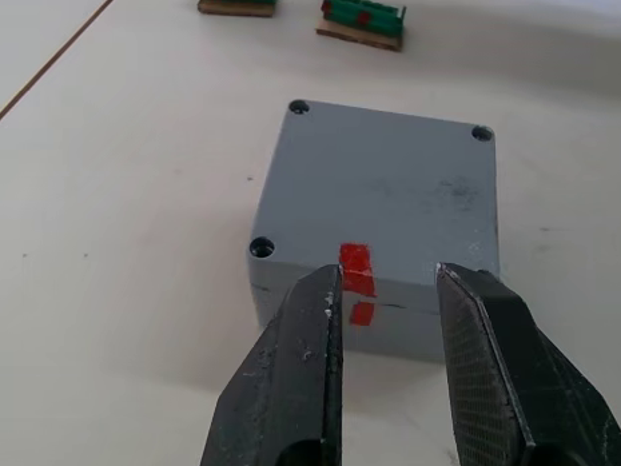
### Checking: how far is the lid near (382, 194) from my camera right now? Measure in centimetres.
16.9

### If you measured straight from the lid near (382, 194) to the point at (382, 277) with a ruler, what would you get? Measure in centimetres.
3.1

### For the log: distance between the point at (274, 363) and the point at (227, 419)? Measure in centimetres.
0.9

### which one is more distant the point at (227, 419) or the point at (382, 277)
point at (382, 277)

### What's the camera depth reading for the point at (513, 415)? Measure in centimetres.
6.0

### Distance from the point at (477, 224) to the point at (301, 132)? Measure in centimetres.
6.8

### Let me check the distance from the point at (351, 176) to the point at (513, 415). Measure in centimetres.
12.0

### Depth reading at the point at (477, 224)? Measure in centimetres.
16.2

